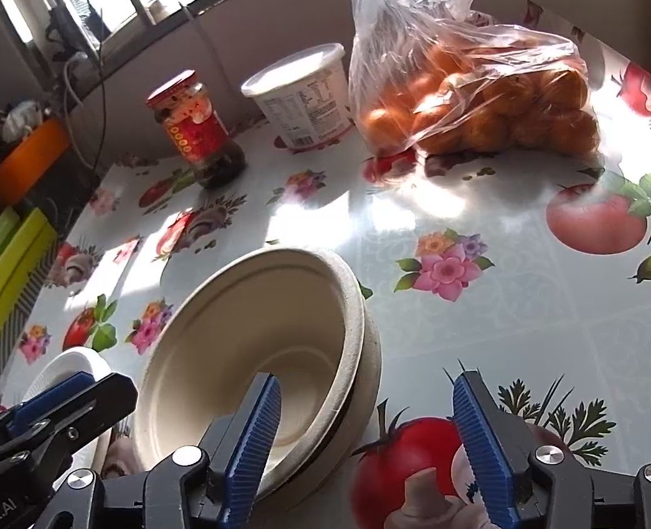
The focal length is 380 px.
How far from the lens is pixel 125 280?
0.39 m

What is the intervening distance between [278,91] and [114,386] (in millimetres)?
309

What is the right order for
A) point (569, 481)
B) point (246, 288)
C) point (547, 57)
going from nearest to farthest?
point (569, 481)
point (246, 288)
point (547, 57)

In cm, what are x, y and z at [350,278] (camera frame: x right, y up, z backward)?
(1.0, -0.6, -15.6)

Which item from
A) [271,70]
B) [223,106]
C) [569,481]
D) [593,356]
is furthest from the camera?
[223,106]

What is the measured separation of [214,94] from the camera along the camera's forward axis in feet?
1.87

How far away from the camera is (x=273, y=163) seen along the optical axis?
0.42m

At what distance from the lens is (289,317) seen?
206mm

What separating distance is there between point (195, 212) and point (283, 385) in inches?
11.04

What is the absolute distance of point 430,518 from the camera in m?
0.13

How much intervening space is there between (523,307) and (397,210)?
0.12m

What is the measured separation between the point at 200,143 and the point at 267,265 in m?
0.27

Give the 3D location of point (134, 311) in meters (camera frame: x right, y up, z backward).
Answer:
(-0.186, -0.043, -0.337)

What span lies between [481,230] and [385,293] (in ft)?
0.24

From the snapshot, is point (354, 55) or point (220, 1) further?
point (220, 1)

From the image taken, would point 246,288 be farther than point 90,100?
No

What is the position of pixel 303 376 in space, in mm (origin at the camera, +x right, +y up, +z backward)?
(-13, -60, -200)

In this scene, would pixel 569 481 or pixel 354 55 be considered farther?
pixel 354 55

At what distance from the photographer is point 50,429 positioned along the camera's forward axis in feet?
0.35

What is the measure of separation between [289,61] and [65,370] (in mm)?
397

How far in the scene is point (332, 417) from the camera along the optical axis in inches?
4.69

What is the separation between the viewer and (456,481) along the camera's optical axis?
139 millimetres

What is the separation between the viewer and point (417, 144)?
0.992ft
